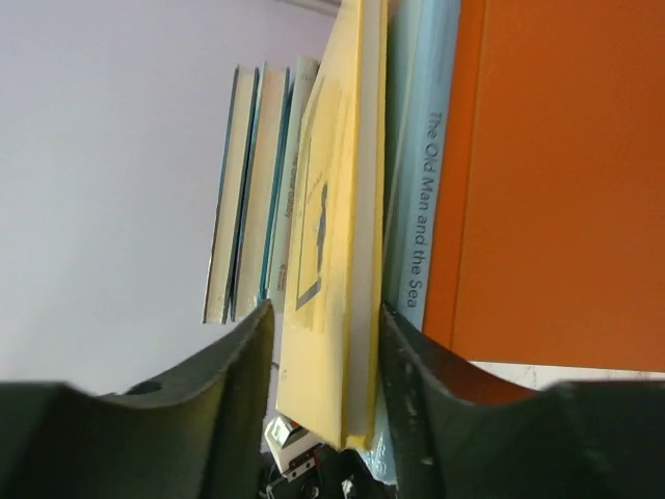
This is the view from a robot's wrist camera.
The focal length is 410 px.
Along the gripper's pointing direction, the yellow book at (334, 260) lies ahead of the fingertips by 17 mm.
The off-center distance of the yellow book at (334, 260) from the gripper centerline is 3 mm right.
